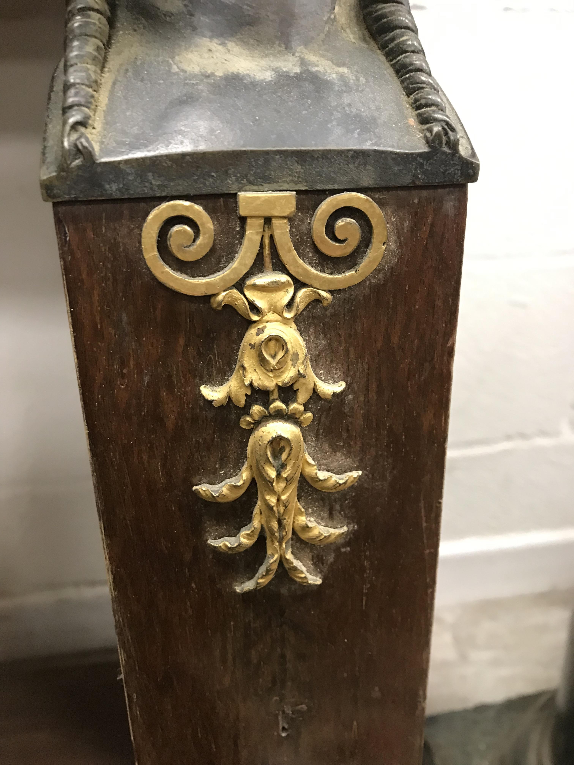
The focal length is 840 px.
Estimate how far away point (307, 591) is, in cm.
31.2
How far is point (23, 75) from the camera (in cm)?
36.3
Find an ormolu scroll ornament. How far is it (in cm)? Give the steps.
Pixel: (270, 357)
Edges: (264, 195), (273, 574)
Size in pixels = √((273 − 264)² + (574 − 195)²) = 379 px
Real size ≈ 12.3 cm
Distance from the camera = focal length × real size / size in pixels = 840 × 12.3 / 379 = 27.3 cm
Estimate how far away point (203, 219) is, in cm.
25.7
